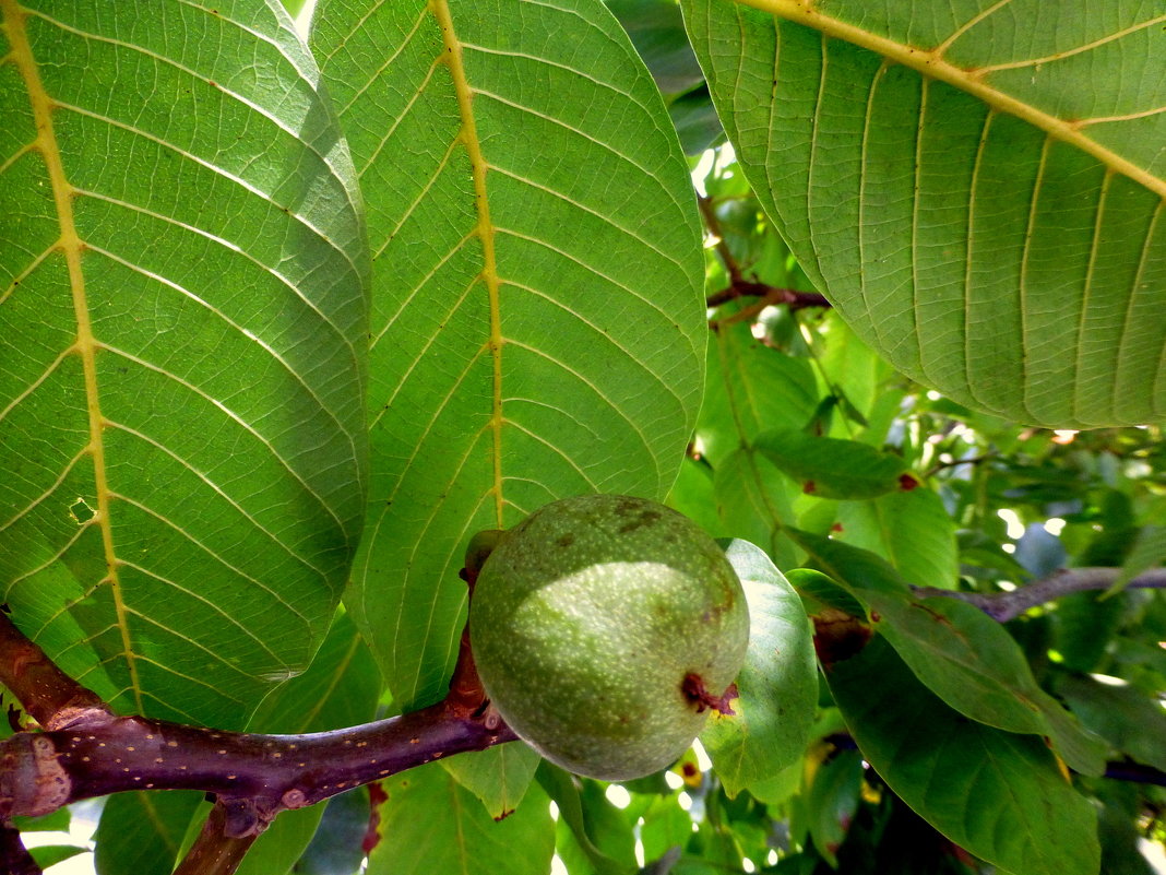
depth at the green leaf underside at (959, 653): 252 millimeters.
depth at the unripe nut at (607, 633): 185 millimeters.
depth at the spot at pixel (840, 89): 200 millimeters.
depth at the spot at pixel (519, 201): 211 millimeters.
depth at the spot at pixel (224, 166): 182 millimeters.
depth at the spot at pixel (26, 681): 190 millimeters.
